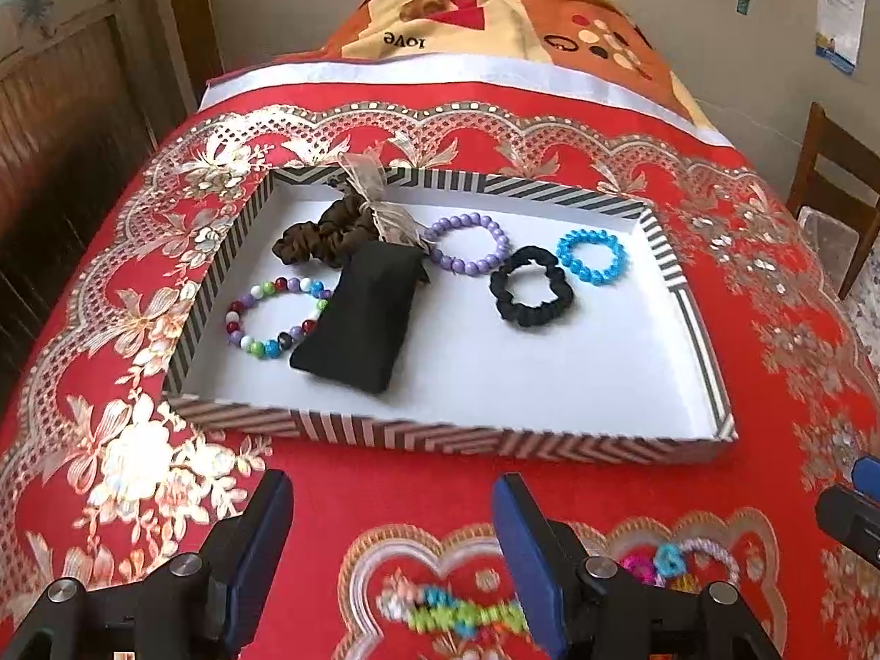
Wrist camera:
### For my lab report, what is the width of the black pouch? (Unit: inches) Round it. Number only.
2

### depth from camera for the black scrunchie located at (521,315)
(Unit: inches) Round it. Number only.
11

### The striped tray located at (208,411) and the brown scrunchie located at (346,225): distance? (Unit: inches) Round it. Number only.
7

